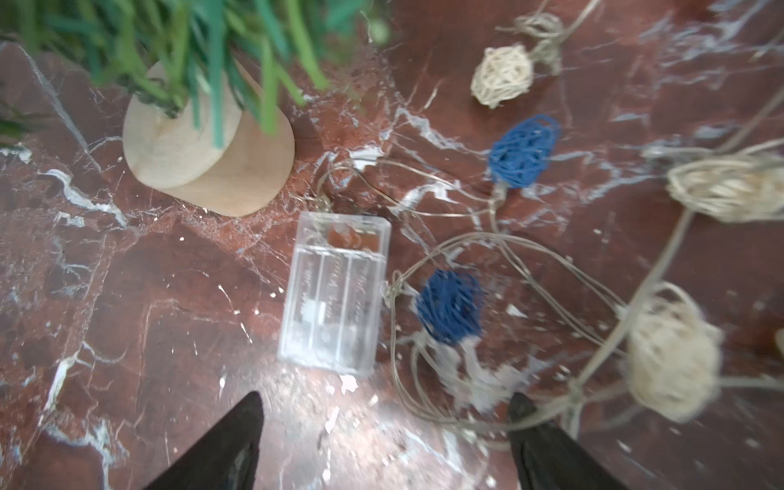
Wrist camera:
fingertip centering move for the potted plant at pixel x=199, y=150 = left: 94 mm / up: 66 mm
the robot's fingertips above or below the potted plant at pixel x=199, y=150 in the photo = below
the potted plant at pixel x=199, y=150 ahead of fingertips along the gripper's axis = 82 mm
